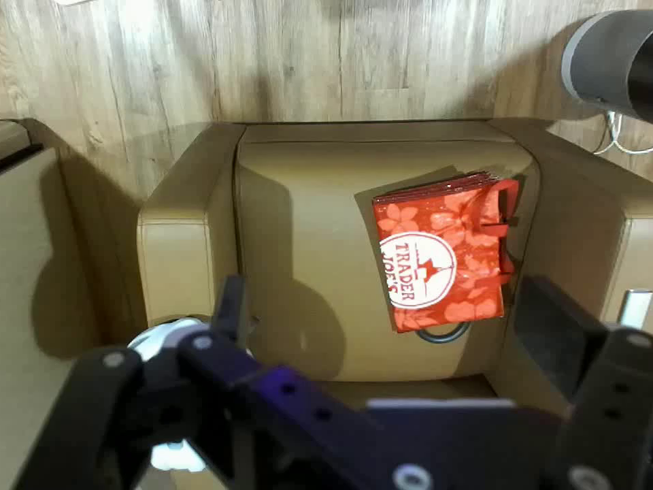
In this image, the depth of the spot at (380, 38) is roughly 119.1 centimeters.
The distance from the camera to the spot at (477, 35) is 120.2 centimeters.
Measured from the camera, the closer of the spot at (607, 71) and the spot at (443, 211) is the spot at (443, 211).
